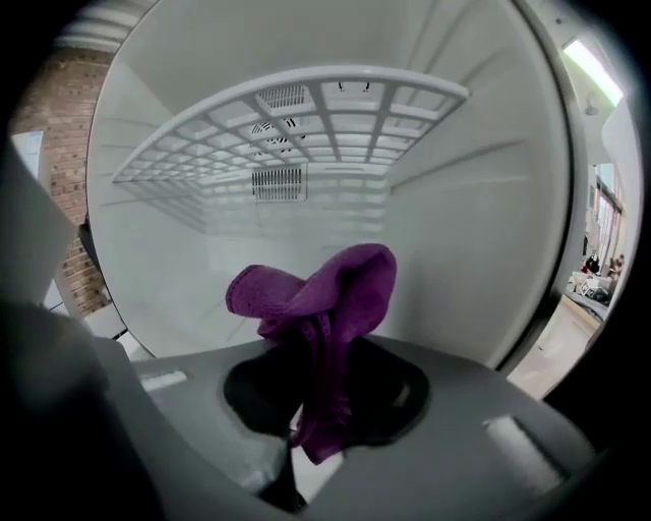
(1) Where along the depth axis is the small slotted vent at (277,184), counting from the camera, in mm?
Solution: 213 mm
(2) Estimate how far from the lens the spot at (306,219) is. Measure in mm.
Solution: 224 mm
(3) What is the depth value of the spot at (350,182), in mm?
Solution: 198 mm
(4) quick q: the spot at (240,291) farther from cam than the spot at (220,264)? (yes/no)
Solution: No
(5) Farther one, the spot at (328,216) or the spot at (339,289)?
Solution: The spot at (328,216)
